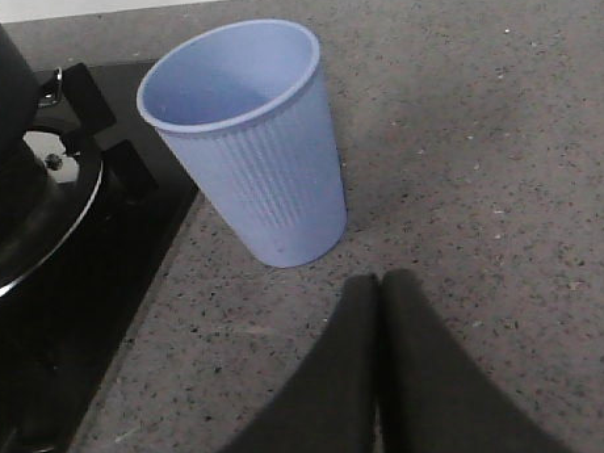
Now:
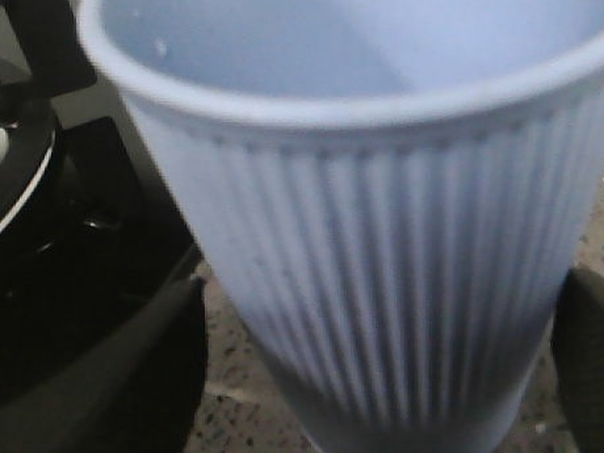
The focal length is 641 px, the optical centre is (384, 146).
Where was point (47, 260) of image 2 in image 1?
[115, 219]
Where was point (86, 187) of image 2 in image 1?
[124, 180]
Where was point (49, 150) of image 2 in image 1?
[100, 164]
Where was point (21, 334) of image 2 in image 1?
[111, 251]
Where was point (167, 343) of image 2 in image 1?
on the gripper
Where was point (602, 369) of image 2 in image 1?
on the gripper
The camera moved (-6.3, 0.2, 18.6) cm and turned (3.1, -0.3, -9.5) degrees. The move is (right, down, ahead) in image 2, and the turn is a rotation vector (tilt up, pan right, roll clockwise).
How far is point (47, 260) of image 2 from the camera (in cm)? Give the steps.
Same point in image 1: (115, 219)
Lens distortion: small
Corrected for the turn = (115, 219) rotated by (-3.1, 0.3, 9.5) degrees = (106, 209)
Shift in x = 106 − 47 = 59 px
Pixels from centre = 106 − 384 = -278 px
Depth = (focal length × move right − pixels from centre × move ahead) / shift = (641 × (-6.3) − (-278) × 18.6) / 59 = (-4038.3 − (-5170.8)) / 59 = 1132.5 / 59 = 19.2 cm
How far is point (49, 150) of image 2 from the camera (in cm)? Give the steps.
Same point in image 1: (100, 164)
Lens distortion: small
Corrected for the turn = (100, 164) rotated by (-3.1, 0.3, 9.5) degrees = (102, 152)
Shift in x = 102 − 49 = 53 px
Pixels from centre = 102 − 384 = -282 px
Depth = (focal length × move right − pixels from centre × move ahead) / shift = (641 × (-6.3) − (-282) × 18.6) / 53 = (-4038.3 − (-5245.2)) / 53 = 1206.9 / 53 = 22.8 cm
